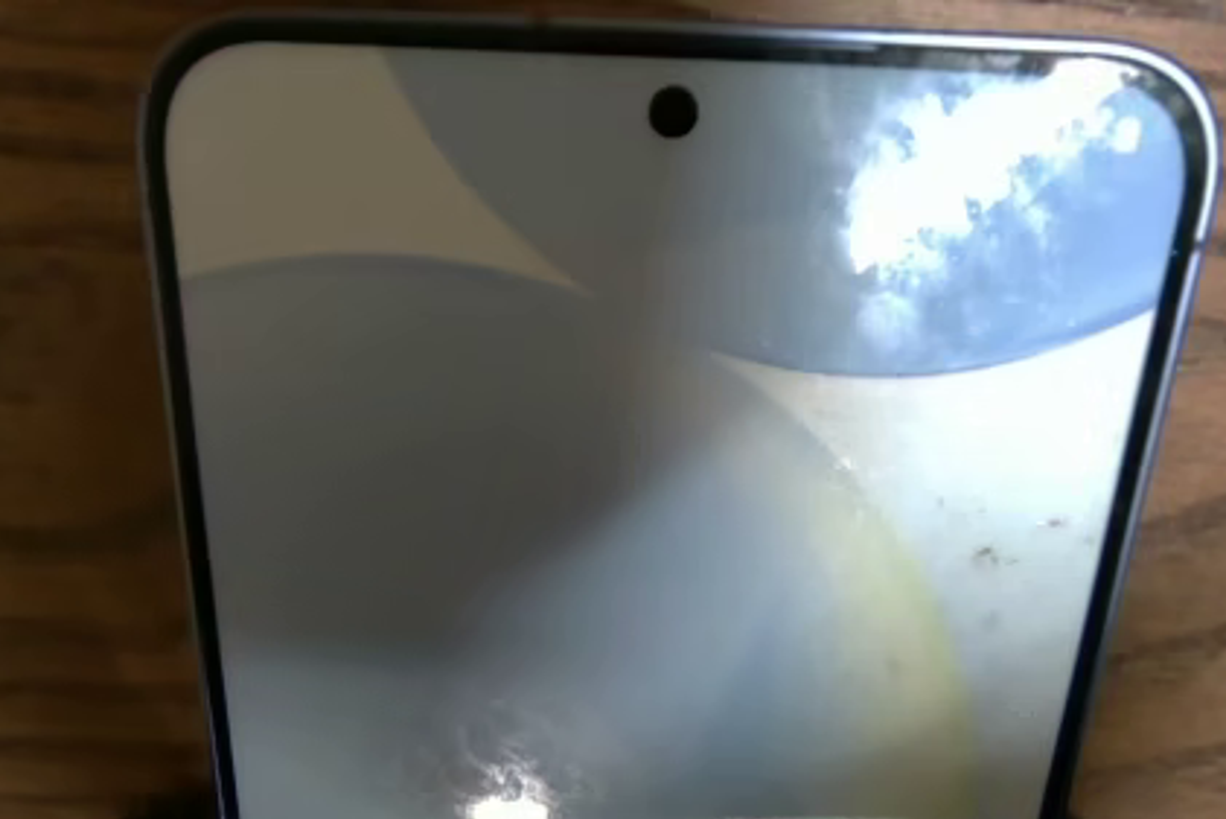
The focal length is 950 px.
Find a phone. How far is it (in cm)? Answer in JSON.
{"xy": [679, 310], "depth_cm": 6.7}
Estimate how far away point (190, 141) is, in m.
0.065
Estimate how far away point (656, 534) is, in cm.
7.4
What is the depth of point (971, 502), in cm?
7.3
